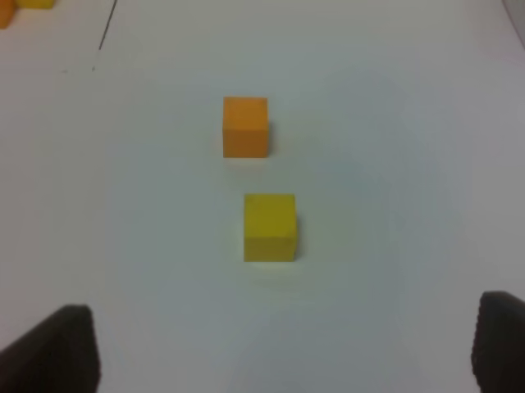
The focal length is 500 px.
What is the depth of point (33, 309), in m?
0.378
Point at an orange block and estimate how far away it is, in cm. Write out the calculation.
Location: (244, 120)
Edge pixels: (246, 97), (246, 157)
Size in pixels = 157 - 97 = 60 px
Actual size ~ 5.6 cm
Distance = focal length * actual size / size in pixels = 500 * 5.6 / 60 = 46.7 cm
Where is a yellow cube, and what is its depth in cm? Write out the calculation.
Location: (271, 221)
Edge pixels: (270, 194), (270, 260)
Size in pixels = 260 - 194 = 66 px
Actual size ~ 5.4 cm
Distance = focal length * actual size / size in pixels = 500 * 5.4 / 66 = 40.9 cm
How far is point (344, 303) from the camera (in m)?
0.393
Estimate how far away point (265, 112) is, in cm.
45.8
